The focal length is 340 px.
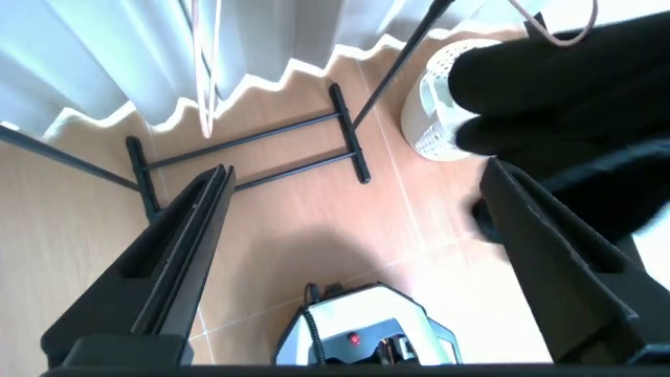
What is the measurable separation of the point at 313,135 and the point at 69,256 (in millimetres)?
920

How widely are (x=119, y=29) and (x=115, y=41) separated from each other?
30mm

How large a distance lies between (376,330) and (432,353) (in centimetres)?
17.8

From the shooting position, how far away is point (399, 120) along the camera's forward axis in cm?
138.3

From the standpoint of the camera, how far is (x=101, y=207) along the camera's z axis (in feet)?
3.759

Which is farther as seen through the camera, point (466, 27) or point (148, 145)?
point (466, 27)

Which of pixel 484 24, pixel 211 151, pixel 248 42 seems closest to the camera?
pixel 248 42

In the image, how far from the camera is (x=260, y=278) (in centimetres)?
118.9

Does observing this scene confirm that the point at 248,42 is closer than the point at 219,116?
Yes

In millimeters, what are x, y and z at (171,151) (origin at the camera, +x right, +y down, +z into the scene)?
(-569, -131, 1209)

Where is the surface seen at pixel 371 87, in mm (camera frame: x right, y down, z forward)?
(163, -411, 1388)

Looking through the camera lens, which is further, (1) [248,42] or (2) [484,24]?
(2) [484,24]

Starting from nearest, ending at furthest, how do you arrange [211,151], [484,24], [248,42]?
[248,42] → [211,151] → [484,24]

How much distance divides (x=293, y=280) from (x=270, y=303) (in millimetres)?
110

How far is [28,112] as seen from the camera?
1026 millimetres

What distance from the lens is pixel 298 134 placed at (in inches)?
51.19

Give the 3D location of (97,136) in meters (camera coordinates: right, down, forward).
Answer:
(-0.809, -0.179, 1.172)

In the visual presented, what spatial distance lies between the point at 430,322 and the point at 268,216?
2.104 ft

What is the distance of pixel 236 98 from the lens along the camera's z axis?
1.283 metres

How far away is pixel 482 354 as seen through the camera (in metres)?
1.257

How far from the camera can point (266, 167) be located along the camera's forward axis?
1.257 m

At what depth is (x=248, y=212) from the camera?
122.3 centimetres

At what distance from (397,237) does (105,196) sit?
1.044 metres
